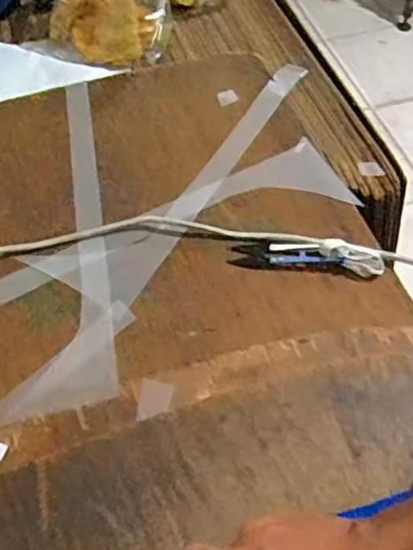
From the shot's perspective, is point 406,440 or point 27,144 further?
point 27,144

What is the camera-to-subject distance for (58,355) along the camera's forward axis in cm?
59.3

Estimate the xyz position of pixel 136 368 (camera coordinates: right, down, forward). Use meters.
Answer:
(-0.066, 0.087, 0.579)

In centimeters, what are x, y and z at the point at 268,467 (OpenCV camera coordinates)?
(5.1, 16.0, 52.3)

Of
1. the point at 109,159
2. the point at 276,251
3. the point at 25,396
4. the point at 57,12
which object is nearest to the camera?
the point at 25,396

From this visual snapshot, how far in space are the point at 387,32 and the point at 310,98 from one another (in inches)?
65.39

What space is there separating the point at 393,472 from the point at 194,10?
0.712m

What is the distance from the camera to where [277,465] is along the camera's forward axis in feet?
1.718

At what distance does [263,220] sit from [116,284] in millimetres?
174

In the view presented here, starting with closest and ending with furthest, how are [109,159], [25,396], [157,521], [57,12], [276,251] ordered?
[157,521] < [25,396] < [276,251] < [109,159] < [57,12]

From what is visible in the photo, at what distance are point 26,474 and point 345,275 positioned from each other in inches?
13.84

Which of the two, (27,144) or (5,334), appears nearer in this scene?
(5,334)

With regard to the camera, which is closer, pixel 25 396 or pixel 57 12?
pixel 25 396

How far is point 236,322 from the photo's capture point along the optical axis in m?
0.607

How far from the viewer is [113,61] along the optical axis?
0.832 m

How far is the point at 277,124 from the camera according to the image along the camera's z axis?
742 mm

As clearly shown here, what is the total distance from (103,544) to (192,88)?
0.532 metres

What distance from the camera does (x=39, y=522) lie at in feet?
1.686

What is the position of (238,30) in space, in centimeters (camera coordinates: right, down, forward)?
(4.7, -36.3, 89.9)

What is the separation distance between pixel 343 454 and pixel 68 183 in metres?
0.414

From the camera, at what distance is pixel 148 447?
53.7 cm

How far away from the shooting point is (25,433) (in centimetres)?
55.2

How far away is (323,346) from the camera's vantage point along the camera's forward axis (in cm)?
58.2
